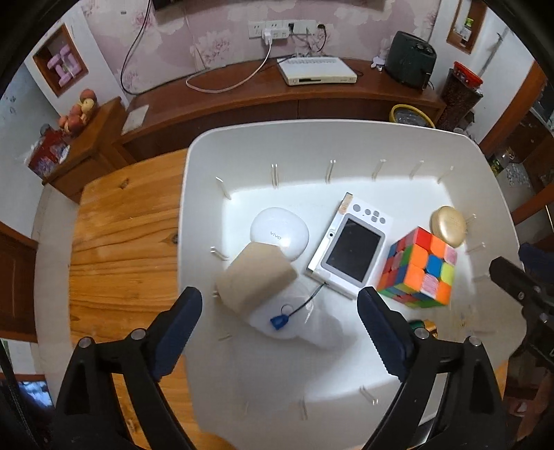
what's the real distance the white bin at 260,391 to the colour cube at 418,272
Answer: 17.0 centimeters.
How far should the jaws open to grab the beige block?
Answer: 4.1 centimeters.
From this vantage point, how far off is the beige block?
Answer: 15.7 centimeters.
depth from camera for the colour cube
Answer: 13.8 centimeters.
